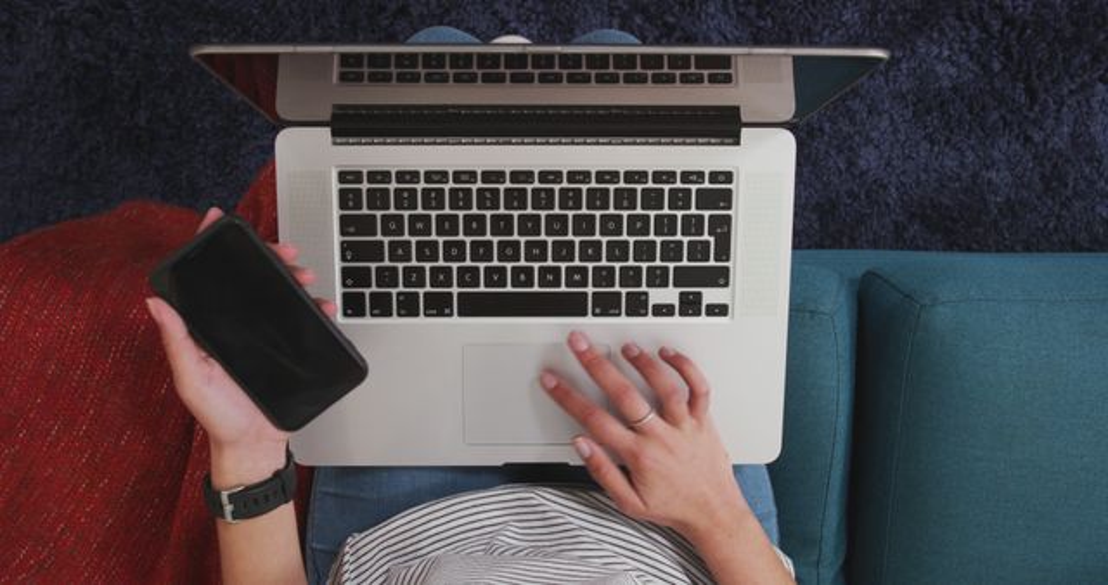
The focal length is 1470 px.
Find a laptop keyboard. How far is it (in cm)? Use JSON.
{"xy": [534, 241], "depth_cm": 102.9}
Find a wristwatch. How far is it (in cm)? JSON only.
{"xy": [253, 494], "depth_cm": 99.2}
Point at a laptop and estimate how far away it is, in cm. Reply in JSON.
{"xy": [535, 227], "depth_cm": 102.7}
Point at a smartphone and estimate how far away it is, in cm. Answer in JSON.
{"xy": [258, 322], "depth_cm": 94.3}
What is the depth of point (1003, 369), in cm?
109.8
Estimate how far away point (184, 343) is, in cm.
93.5
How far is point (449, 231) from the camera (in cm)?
102.8
